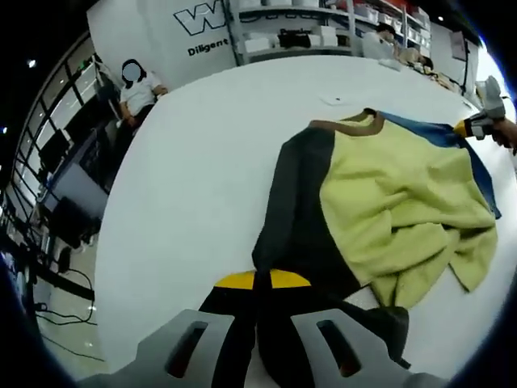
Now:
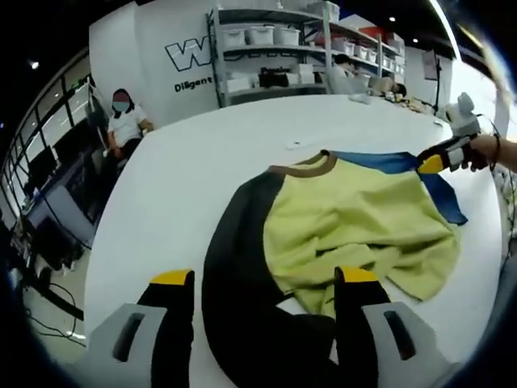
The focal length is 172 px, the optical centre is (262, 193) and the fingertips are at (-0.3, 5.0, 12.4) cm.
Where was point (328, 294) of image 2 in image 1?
[404, 282]
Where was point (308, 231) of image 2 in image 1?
[376, 201]
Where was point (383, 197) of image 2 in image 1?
[441, 170]
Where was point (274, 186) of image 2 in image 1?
[326, 142]
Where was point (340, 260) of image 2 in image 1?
[420, 243]
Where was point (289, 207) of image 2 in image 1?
[347, 168]
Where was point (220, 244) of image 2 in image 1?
[279, 215]
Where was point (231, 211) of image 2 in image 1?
[282, 174]
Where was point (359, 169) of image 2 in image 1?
[408, 134]
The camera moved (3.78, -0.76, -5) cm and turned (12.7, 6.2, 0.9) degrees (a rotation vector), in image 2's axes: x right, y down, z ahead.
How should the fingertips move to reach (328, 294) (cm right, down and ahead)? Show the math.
In image 1: (404, 282)
Lens distortion: too large to triangulate
Depth ≈ 13.2 cm
Right of the camera ≈ 6.2 cm
Down from the camera ≈ 9.4 cm
Offset = (right, down, depth) - fingertips = (6.2, 9.4, 13.2) - (-0.3, 5.0, 12.4) = (6.5, 4.4, 0.8) cm
Between the fingers? no
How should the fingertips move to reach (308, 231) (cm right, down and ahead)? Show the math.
In image 1: (376, 201)
Lens distortion: too large to triangulate
Depth ≈ 18.8 cm
Right of the camera ≈ 5.3 cm
Down from the camera ≈ 4.3 cm
Offset = (right, down, depth) - fingertips = (5.3, 4.3, 18.8) - (-0.3, 5.0, 12.4) = (5.6, -0.7, 6.4) cm
Between the fingers? no
